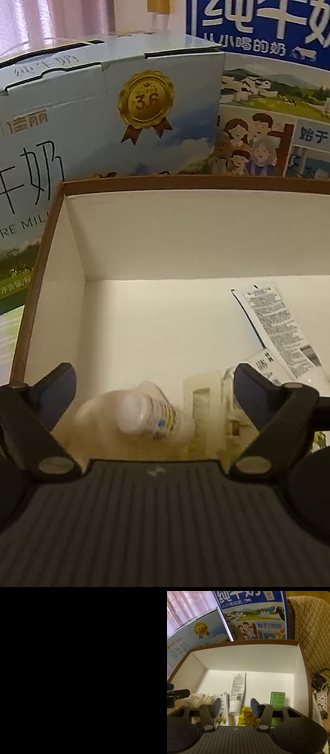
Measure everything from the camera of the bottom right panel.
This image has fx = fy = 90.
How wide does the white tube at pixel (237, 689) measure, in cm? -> 3.9 cm
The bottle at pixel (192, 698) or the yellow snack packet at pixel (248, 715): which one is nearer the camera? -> The yellow snack packet
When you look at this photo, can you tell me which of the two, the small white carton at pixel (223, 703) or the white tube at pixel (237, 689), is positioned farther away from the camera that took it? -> The white tube
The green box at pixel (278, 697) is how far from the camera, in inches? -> 6.6 in
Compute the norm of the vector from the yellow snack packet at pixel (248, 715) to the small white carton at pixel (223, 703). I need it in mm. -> 71 mm
